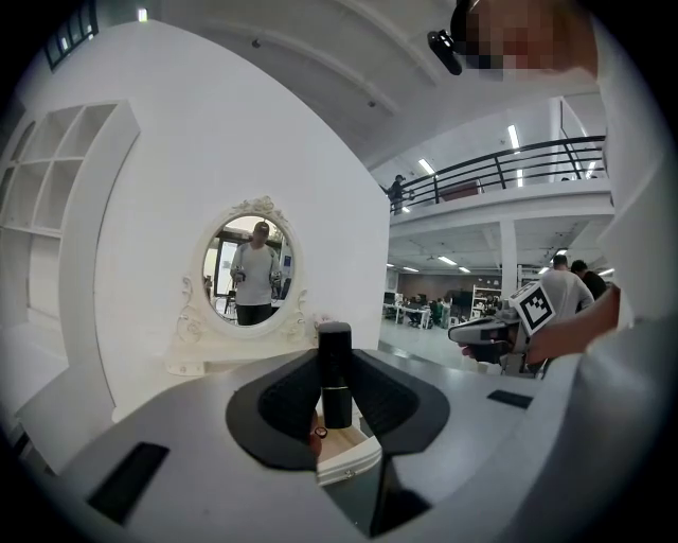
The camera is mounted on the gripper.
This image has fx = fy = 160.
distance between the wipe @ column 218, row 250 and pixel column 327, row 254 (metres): not visible
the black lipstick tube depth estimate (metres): 0.100
